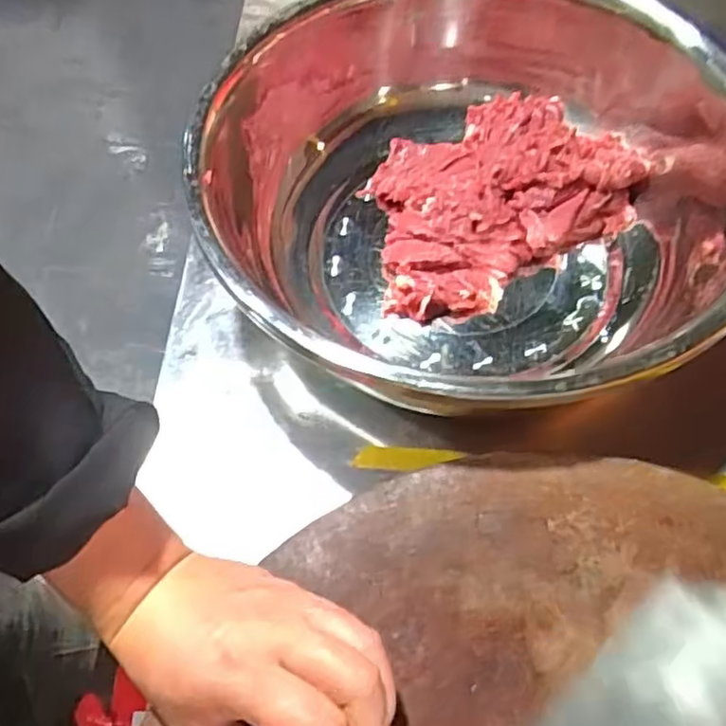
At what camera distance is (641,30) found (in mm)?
555

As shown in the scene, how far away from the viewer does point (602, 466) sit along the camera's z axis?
0.390 meters

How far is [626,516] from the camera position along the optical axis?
1.241 feet

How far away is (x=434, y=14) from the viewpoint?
0.562 m

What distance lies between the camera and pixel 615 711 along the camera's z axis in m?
0.317

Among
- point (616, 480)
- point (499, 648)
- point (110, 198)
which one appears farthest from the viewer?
point (110, 198)

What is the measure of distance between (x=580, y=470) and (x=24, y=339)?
29.4 cm

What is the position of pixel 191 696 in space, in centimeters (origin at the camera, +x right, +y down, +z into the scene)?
(-7.2, 14.0, 28.8)

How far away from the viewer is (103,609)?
310 mm

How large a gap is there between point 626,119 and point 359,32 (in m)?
0.253

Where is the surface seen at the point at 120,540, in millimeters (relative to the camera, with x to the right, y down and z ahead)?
(-110, 80, 309)

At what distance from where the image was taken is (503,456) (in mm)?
399

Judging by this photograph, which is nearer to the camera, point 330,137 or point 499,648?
point 499,648

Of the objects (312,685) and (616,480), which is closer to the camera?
(312,685)

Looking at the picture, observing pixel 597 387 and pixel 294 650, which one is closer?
pixel 294 650

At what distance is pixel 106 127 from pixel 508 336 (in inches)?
61.75

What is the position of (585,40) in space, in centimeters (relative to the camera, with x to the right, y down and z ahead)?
(18.5, -26.8, 56.8)

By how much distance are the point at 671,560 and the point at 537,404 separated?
0.367 feet

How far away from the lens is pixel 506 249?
1.789 feet

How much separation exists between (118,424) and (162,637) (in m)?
0.097

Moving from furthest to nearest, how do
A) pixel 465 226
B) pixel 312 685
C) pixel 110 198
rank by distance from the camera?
pixel 110 198, pixel 465 226, pixel 312 685

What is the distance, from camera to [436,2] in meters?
0.555

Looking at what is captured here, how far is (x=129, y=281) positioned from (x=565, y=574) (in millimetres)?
1420
